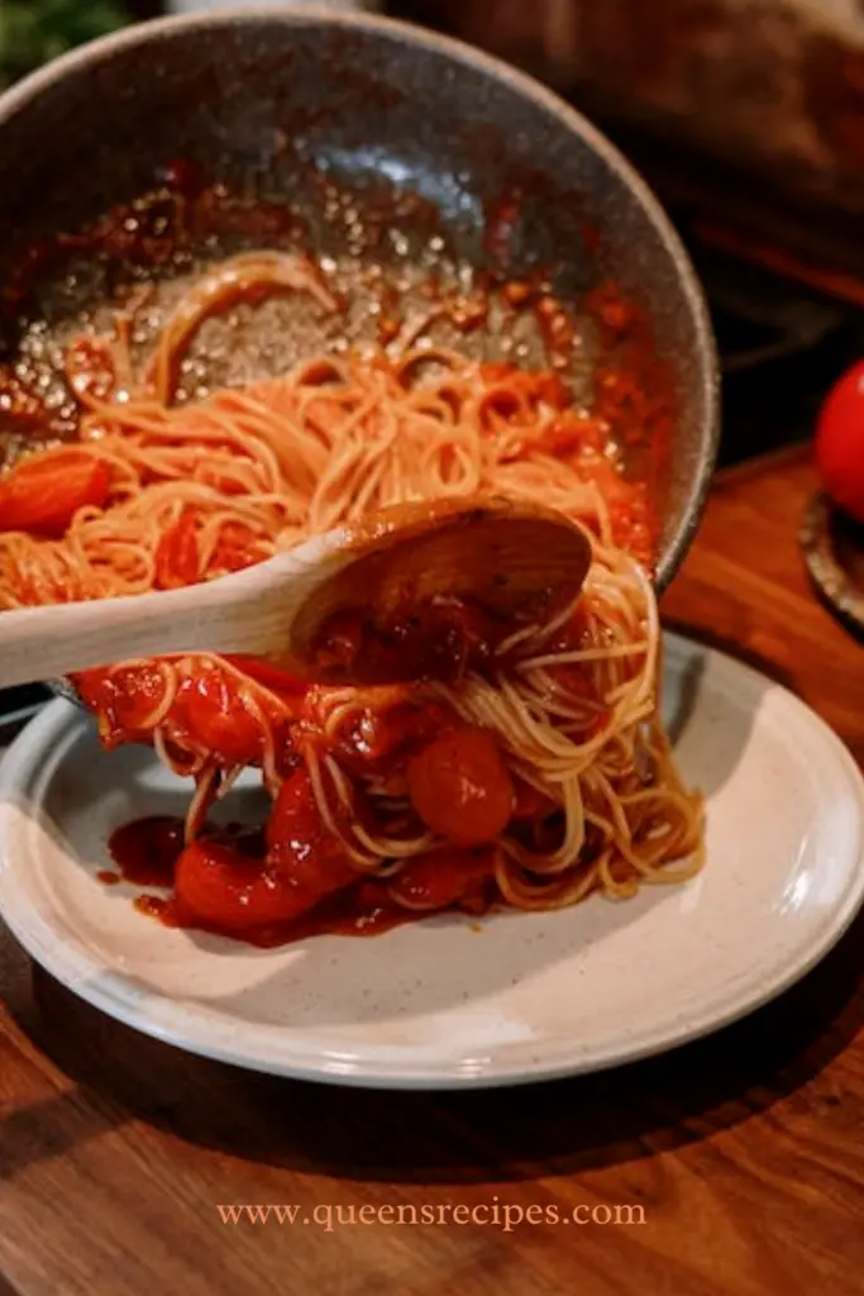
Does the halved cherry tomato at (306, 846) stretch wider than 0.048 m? no
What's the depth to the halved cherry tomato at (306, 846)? Measured from the camera, the halved cherry tomato at (306, 846) is 0.683 m away.
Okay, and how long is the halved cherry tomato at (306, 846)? Based on the photo, the length of the halved cherry tomato at (306, 846) is estimated at 0.034 m.
